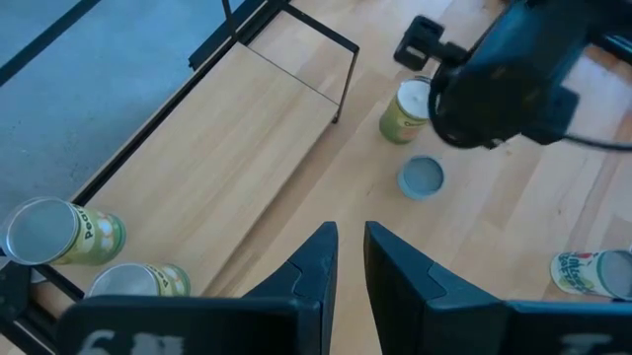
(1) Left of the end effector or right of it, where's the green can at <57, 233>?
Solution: left
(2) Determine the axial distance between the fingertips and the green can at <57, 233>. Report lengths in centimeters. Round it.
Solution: 18
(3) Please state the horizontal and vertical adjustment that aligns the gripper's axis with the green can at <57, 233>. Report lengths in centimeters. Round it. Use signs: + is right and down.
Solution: [-27, 10]
